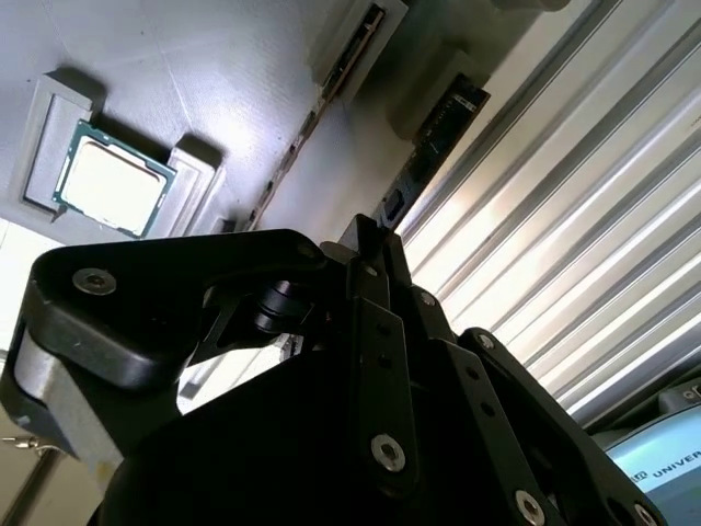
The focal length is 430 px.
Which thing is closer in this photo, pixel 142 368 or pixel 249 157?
pixel 142 368

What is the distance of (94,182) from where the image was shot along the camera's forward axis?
0.165 m

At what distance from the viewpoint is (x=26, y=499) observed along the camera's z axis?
1.168ft

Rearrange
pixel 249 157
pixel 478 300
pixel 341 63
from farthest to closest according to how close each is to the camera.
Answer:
pixel 478 300 > pixel 249 157 > pixel 341 63

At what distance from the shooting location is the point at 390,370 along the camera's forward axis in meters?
0.080

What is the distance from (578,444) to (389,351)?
43mm

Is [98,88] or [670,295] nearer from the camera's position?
[98,88]

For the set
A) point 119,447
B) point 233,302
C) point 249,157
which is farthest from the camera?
point 249,157

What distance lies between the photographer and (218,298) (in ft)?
0.303

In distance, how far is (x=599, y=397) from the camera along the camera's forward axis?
0.927 ft

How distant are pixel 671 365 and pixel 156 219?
31.0cm

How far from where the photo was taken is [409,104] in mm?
170

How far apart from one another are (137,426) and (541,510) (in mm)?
61

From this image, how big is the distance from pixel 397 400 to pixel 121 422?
0.142ft

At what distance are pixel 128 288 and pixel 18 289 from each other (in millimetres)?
183

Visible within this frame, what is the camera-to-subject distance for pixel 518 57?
0.169 meters

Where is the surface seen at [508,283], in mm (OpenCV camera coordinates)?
(84, 11, 228)

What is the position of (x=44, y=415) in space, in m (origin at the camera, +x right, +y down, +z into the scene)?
(-0.053, 0.027, 0.075)

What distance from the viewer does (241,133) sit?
171mm

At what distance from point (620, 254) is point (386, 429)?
0.686 feet

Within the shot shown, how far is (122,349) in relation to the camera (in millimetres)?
66

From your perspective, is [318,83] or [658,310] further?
[658,310]

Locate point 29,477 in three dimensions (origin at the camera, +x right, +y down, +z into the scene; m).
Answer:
(-0.276, 0.185, 0.370)
